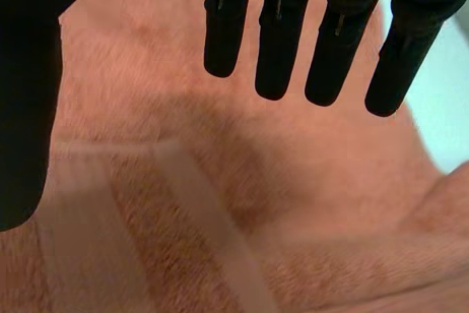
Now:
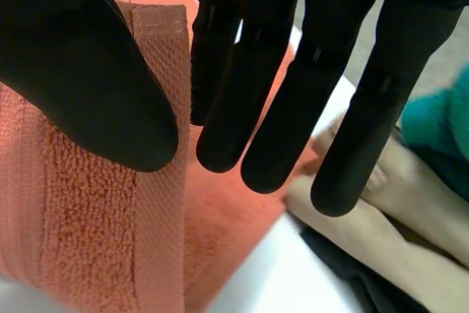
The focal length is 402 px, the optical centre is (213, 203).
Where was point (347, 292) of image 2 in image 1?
out of view
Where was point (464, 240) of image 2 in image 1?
out of view
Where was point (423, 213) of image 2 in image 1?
out of view
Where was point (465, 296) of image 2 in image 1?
out of view
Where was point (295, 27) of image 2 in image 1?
out of view
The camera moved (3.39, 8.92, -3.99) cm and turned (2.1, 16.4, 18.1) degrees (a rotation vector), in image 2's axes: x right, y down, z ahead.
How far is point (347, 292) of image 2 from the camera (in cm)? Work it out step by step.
In image 1: out of view, so can't triangulate
Depth by eye ≈ 26.8 cm
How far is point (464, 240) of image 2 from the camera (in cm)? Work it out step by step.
In image 1: out of view, so can't triangulate
Depth by eye ≈ 21.9 cm
